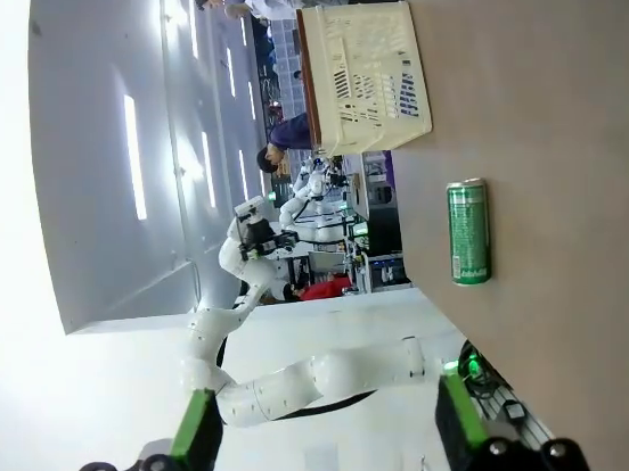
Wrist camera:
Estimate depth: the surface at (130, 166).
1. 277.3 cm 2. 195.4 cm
1.
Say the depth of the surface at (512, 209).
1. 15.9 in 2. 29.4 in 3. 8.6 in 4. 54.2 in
1.
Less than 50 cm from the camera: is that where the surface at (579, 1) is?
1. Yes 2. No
1.
